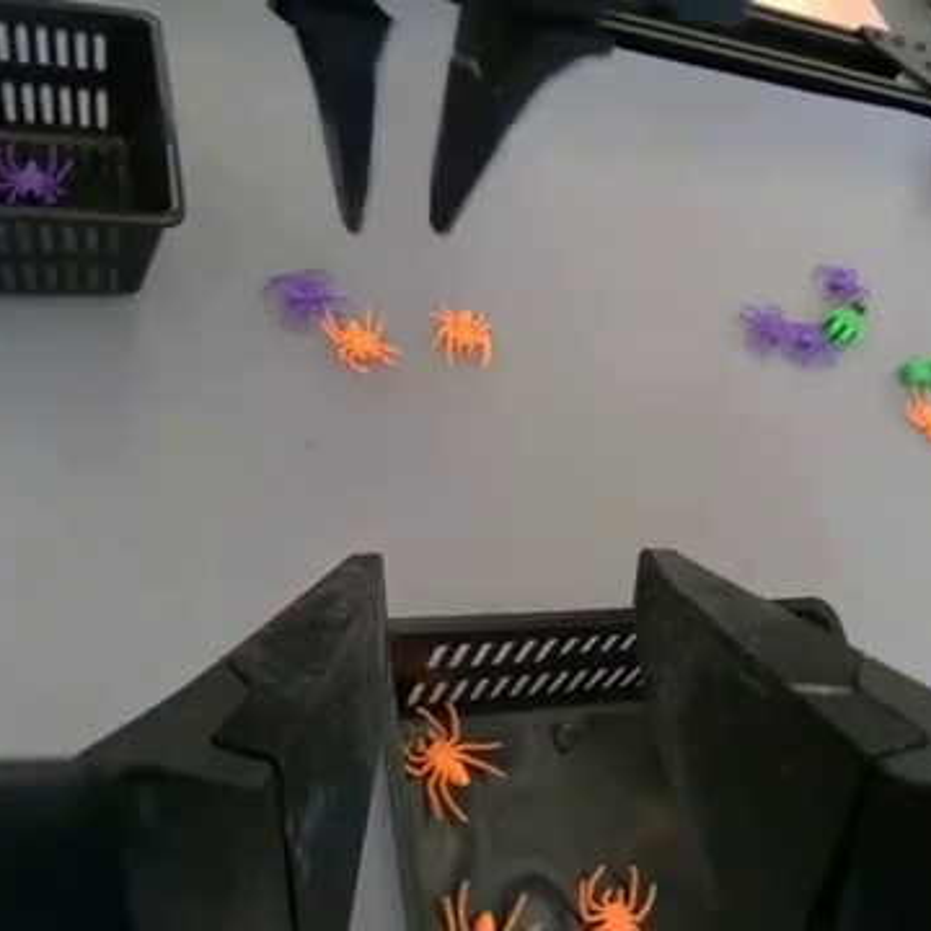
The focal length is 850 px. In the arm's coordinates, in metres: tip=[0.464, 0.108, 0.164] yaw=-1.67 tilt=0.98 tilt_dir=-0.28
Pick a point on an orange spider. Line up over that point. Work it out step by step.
Orange spider: at (438, 753)
Going straight down, the gripper lands at: (327, 839)
Gap right in the image ≈ 0.031 m
Gap up in the image ≈ 0.024 m
Image right, in the arm's axes = (cos(yaw), sin(yaw)) = (cos(-1.67), sin(-1.67)) = (-0.099, -0.995)
Image up, in the arm's axes = (-sin(yaw), cos(yaw)) = (0.995, -0.099)
Move = gap right × image right + gap up × image up = 0.031 × (-0.099, -0.995) + 0.024 × (0.995, -0.099) = (0.021, -0.033) m
Goal = tip + move = (0.464, 0.108) + (0.021, -0.033) = (0.485, 0.075) m
Length of the move = √(0.021² + (-0.033)²) = 0.039 m
Lined up already (within 0.02 m)? 0.039 ≥ 0.02, so no
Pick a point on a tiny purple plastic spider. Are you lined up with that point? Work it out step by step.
Tiny purple plastic spider: at (34, 179)
Going straight down, the gripper lands at: (327, 839)
Gap right in the image ≈ -0.133 m
Gap up in the image ≈ 0.223 m
Image right, in the arm's axes = (cos(yaw), sin(yaw)) = (cos(-1.67), sin(-1.67)) = (-0.099, -0.995)
Image up, in the arm's axes = (-sin(yaw), cos(yaw)) = (0.995, -0.099)
Move = gap right × image right + gap up × image up = -0.133 × (-0.099, -0.995) + 0.223 × (0.995, -0.099) = (0.235, 0.110) m
Goal = tip + move = (0.464, 0.108) + (0.235, 0.110) = (0.699, 0.218) m
Length of the move = √(0.235² + 0.110²) = 0.259 m
Lined up (within 0.02 m)? 0.259 ≥ 0.02, so no
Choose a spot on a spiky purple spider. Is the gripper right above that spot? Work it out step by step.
Spiky purple spider: at (306, 296)
Going straight down, the gripper lands at: (327, 839)
Gap right in the image ≈ -0.025 m
Gap up in the image ≈ 0.197 m
Image right, in the arm's axes = (cos(yaw), sin(yaw)) = (cos(-1.67), sin(-1.67)) = (-0.099, -0.995)
Image up, in the arm's axes = (-sin(yaw), cos(yaw)) = (0.995, -0.099)
Move = gap right × image right + gap up × image up = -0.025 × (-0.099, -0.995) + 0.197 × (0.995, -0.099) = (0.198, 0.005) m
Goal = tip + move = (0.464, 0.108) + (0.198, 0.005) = (0.662, 0.113) m
Length of the move = √(0.198² + 0.005²) = 0.198 m
Lined up (within 0.02 m)? 0.198 ≥ 0.02, so no
